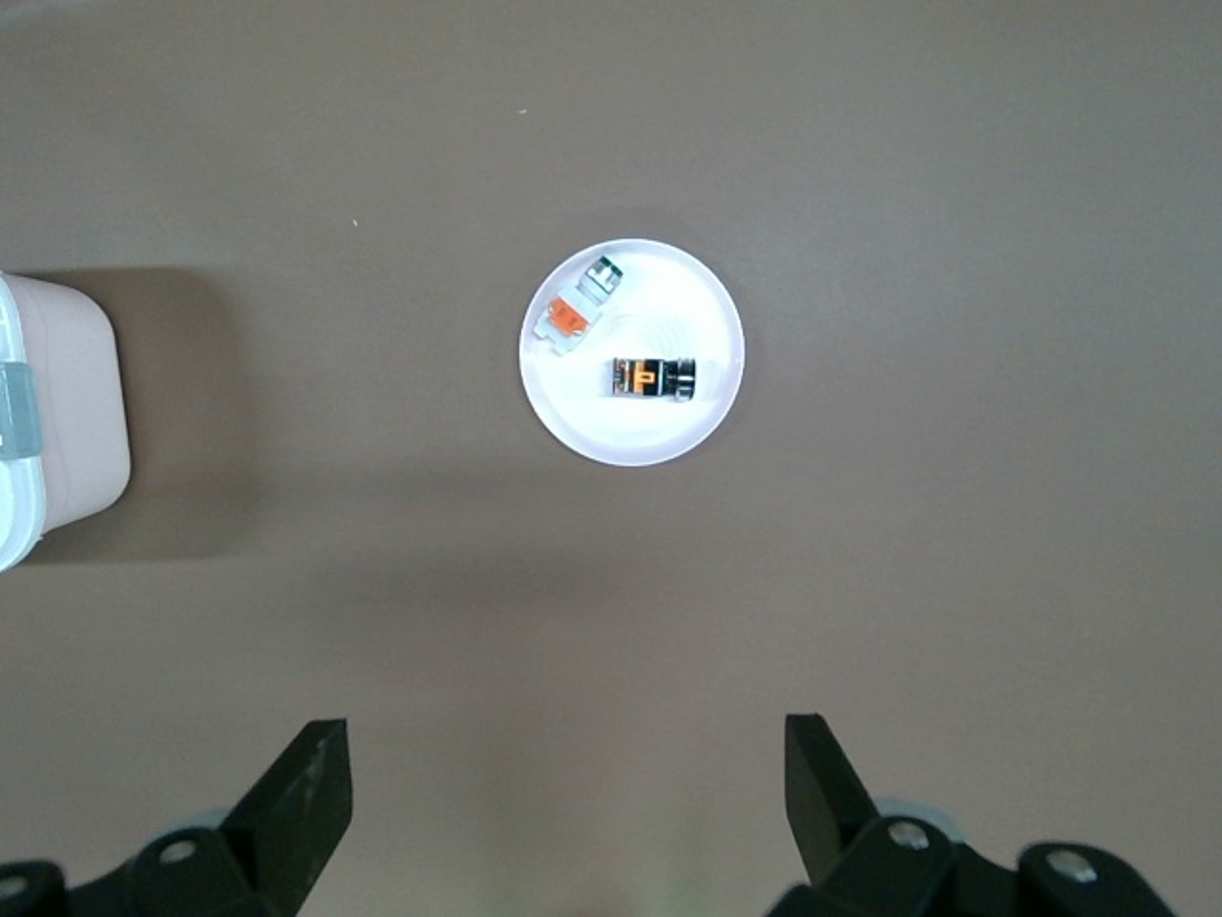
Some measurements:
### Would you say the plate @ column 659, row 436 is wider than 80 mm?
Yep

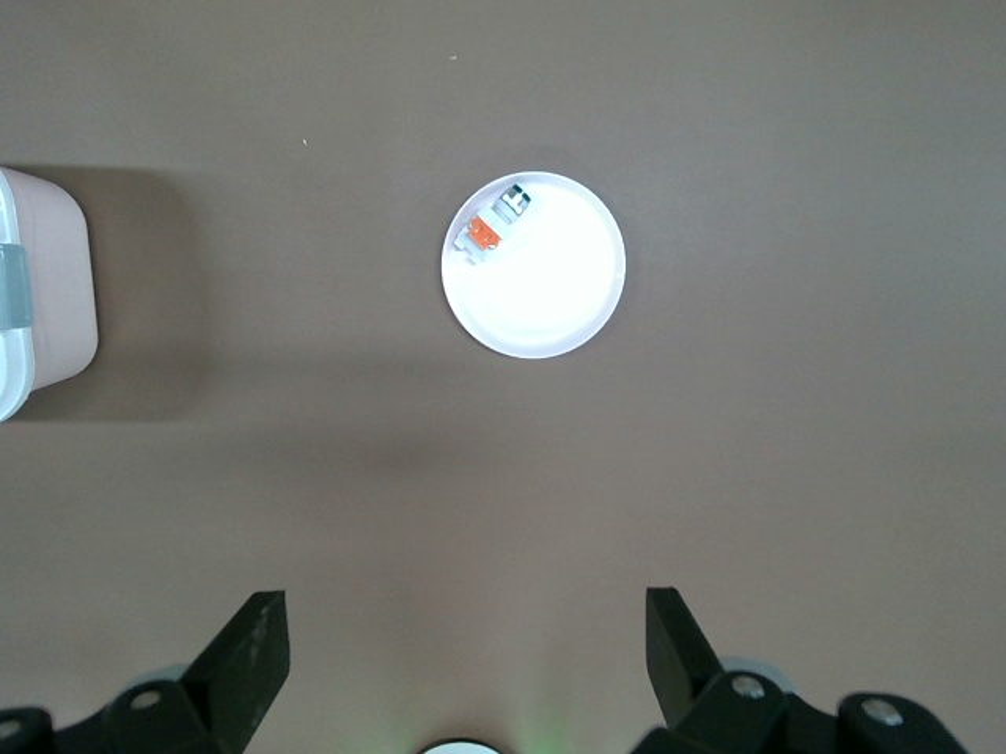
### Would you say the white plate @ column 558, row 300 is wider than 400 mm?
Nope

